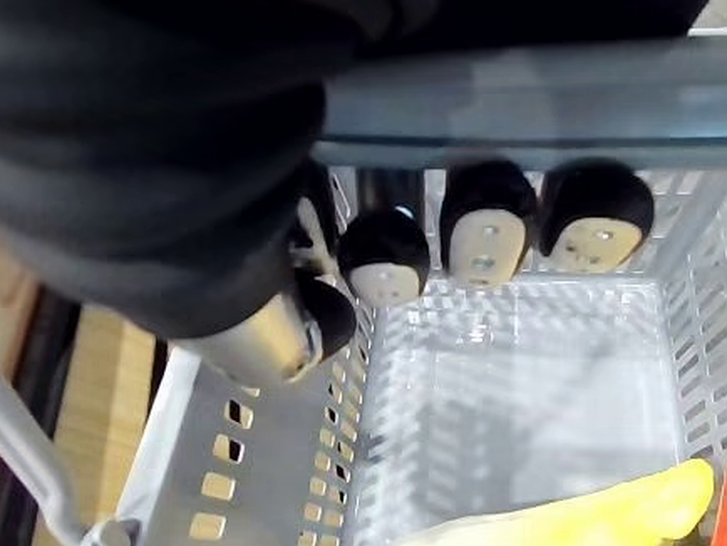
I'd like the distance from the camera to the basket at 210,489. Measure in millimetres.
180 millimetres
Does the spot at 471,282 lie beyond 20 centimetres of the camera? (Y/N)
N
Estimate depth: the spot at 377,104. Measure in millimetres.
77 millimetres
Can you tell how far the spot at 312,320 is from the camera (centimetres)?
10 centimetres
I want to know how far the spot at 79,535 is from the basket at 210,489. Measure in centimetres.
5 centimetres
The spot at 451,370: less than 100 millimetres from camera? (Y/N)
N
